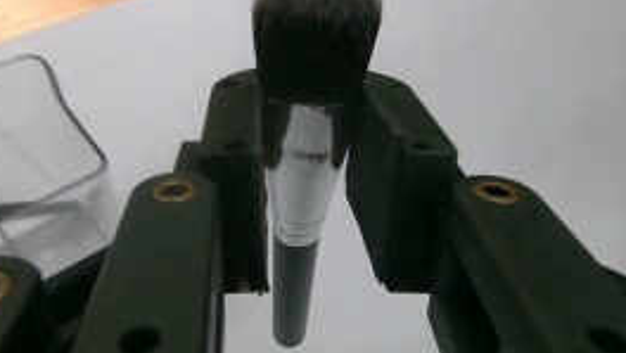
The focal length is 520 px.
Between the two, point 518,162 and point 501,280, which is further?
point 518,162

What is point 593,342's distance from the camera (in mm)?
58

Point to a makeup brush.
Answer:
(304, 117)

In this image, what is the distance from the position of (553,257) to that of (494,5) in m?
0.450

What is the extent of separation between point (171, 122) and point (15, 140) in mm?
117

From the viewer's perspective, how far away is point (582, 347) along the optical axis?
0.181ft

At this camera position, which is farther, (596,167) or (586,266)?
(596,167)

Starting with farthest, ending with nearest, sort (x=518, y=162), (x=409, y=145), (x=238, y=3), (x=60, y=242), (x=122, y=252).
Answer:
1. (x=238, y=3)
2. (x=518, y=162)
3. (x=60, y=242)
4. (x=409, y=145)
5. (x=122, y=252)

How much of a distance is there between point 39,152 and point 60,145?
0.56 inches

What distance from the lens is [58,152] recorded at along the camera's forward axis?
0.230m

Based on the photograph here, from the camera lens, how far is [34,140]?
22.3 cm

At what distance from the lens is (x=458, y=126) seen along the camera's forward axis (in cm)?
35.7

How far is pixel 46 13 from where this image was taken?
0.414 metres

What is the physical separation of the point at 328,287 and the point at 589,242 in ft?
0.520

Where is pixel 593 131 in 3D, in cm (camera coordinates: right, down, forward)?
(19.7, -3.2, 37.4)

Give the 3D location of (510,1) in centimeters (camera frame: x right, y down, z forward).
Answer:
(17.9, -16.0, 47.5)

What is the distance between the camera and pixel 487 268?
0.070 metres

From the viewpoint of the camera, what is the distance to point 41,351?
6.2 cm
